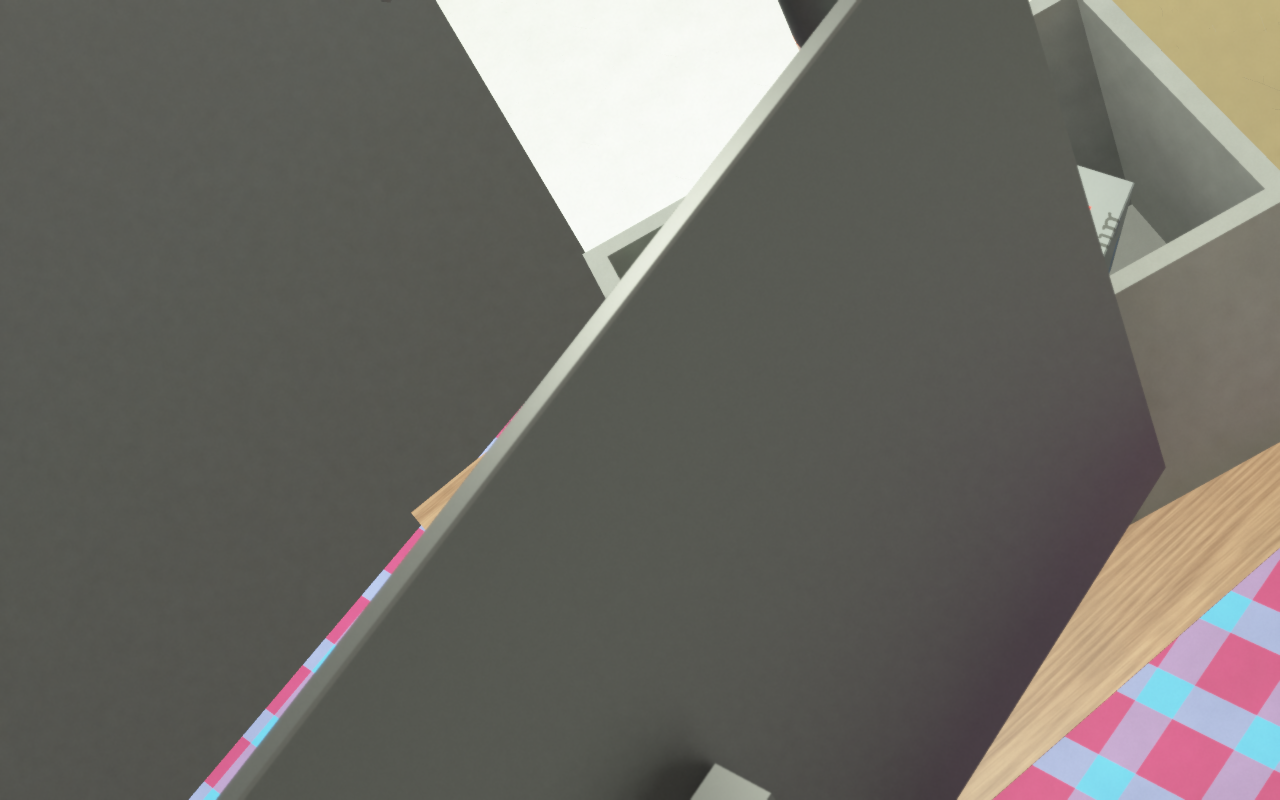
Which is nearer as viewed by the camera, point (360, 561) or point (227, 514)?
point (227, 514)

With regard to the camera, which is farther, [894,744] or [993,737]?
[993,737]

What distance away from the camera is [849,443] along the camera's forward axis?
2.279 feet

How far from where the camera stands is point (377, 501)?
1606mm

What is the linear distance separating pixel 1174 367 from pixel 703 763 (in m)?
0.37

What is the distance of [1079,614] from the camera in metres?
0.99

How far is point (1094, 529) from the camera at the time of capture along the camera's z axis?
872 millimetres

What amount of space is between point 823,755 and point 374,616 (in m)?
0.26

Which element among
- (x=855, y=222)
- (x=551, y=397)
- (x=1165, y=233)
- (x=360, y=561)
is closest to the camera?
(x=551, y=397)

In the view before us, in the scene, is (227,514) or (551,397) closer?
(551,397)

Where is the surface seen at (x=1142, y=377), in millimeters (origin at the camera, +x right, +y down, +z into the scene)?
(240, -11, 935)

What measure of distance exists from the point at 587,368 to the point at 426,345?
102.5 cm

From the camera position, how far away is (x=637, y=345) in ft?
1.93

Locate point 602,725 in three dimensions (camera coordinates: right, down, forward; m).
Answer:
(-0.012, 0.105, 0.633)

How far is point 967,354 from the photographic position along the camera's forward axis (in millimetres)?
739

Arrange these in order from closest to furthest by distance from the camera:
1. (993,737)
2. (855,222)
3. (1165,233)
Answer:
(855,222) → (993,737) → (1165,233)

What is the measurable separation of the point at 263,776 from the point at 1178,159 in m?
0.65

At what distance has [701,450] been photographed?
628 mm

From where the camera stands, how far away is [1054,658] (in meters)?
0.98

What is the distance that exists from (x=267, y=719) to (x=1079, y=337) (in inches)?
22.34

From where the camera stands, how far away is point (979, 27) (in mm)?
677

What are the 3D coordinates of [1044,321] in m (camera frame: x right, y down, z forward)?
(0.160, -0.031, 0.777)

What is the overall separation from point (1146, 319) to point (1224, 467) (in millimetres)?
140
